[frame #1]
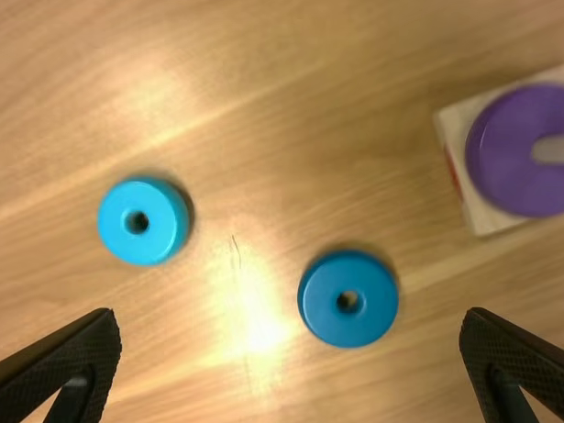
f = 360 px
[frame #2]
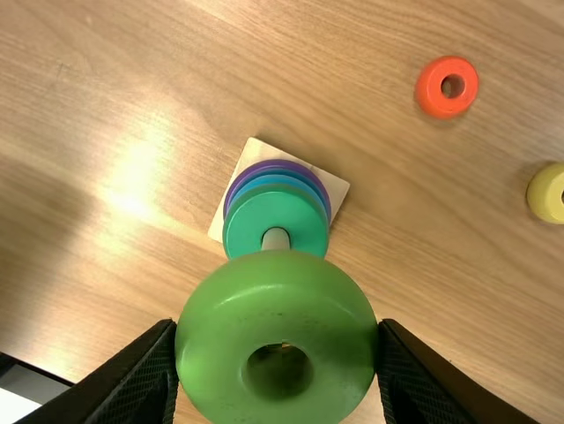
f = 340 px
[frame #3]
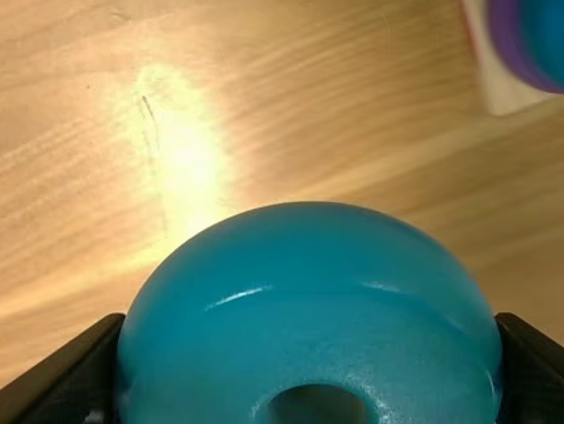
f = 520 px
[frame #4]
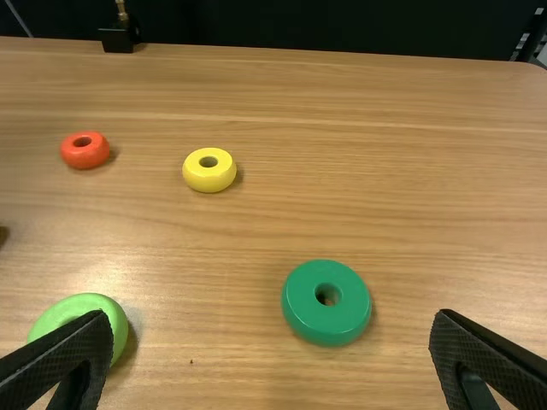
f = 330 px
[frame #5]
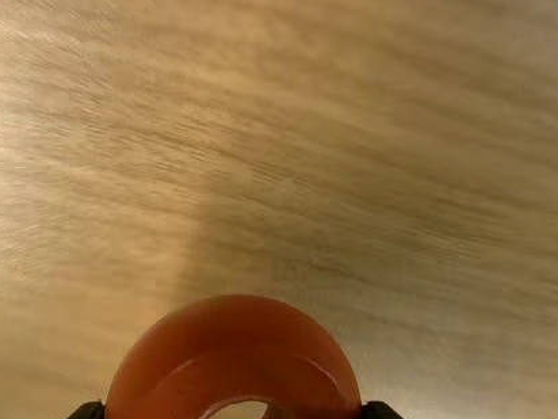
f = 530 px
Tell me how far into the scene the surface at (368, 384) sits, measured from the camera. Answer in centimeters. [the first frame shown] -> 26.2 cm
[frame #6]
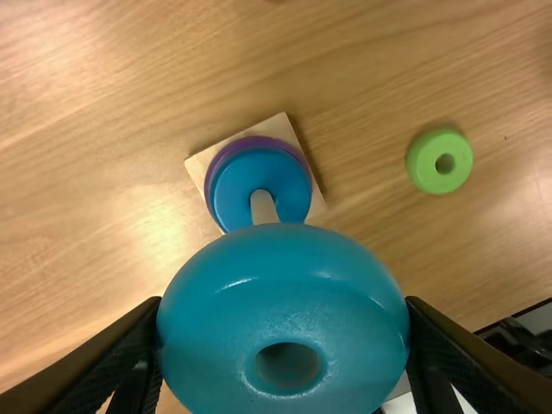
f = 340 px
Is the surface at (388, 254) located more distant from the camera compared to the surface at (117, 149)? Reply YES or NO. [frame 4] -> NO
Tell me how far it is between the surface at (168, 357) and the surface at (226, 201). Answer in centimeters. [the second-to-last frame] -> 4.0 cm
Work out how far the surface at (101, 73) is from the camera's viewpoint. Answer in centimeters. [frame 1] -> 25.4 cm
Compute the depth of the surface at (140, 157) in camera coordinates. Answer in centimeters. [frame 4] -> 33.3 cm
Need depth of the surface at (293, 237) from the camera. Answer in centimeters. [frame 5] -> 11.6 cm
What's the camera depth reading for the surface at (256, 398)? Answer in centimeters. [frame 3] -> 7.8 cm
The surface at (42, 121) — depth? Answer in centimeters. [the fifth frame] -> 9.9 cm
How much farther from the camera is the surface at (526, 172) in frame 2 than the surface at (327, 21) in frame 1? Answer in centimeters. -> 3.8 cm
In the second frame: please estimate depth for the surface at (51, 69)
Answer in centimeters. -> 25.9 cm
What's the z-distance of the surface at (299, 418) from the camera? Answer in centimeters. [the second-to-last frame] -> 8.5 cm
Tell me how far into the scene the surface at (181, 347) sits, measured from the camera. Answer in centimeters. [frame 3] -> 7.6 cm
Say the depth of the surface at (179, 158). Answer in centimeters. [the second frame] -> 27.4 cm
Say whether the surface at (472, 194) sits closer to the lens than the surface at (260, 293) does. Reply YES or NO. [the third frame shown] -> NO
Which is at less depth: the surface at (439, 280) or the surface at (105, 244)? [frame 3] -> the surface at (439, 280)
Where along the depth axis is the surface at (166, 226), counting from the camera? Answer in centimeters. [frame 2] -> 28.5 cm
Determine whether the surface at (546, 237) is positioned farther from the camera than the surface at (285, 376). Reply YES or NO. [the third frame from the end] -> YES
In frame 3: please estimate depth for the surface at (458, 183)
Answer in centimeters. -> 27.0 cm
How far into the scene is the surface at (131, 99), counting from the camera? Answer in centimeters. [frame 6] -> 25.1 cm
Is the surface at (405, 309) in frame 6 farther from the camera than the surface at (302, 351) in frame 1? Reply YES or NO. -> NO
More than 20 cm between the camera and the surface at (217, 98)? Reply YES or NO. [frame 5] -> NO
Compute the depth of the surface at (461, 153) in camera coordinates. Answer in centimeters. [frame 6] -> 26.8 cm
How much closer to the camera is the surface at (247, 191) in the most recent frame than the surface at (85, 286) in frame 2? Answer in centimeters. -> 7.8 cm
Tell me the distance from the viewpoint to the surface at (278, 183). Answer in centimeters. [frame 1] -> 25.2 cm
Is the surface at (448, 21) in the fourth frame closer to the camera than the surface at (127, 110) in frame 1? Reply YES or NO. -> NO
